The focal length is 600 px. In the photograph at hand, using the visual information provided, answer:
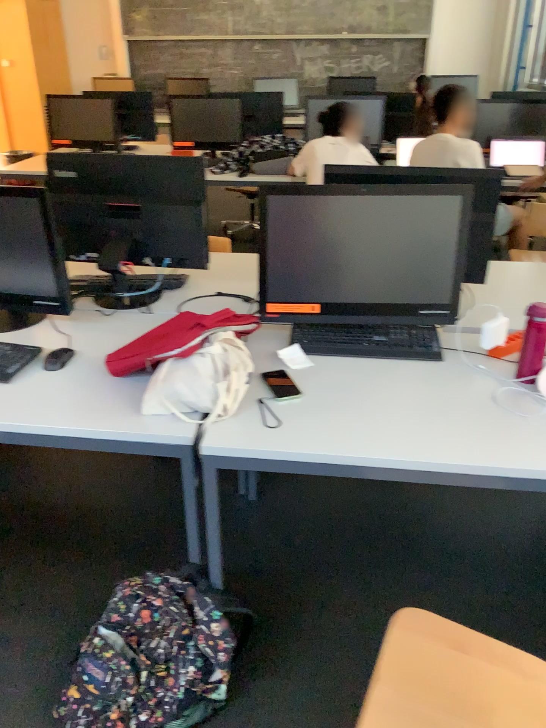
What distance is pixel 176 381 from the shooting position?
58.2 inches

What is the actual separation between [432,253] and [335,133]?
235 cm

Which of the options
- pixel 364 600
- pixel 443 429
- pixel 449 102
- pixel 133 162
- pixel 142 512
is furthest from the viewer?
pixel 449 102

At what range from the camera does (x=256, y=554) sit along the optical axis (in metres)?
2.06

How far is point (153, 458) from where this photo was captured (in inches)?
91.1

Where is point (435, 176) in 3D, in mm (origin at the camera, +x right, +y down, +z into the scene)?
(495, -545, 1832)

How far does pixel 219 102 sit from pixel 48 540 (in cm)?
356

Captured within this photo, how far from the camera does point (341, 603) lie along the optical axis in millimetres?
1864

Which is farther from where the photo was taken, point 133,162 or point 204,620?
point 133,162

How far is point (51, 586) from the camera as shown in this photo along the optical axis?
1.93 meters

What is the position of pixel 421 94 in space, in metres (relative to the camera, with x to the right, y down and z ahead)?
(0.89, -1.56, 3.59)

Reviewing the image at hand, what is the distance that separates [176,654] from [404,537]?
3.00 ft

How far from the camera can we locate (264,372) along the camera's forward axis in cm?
168

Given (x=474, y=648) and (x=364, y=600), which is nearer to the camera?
(x=474, y=648)

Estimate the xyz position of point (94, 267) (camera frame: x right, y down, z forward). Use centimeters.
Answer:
(-65, -32, 219)

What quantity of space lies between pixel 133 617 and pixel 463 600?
1.00m

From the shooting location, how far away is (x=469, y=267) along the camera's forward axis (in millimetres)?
2176

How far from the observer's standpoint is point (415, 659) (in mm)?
1224

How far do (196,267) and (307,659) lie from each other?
134 cm

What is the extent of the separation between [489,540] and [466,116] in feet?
8.91

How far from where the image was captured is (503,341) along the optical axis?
1.87 m

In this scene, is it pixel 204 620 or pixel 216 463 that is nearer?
pixel 216 463

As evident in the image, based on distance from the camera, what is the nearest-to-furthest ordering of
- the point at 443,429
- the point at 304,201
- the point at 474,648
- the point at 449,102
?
the point at 474,648 → the point at 443,429 → the point at 304,201 → the point at 449,102
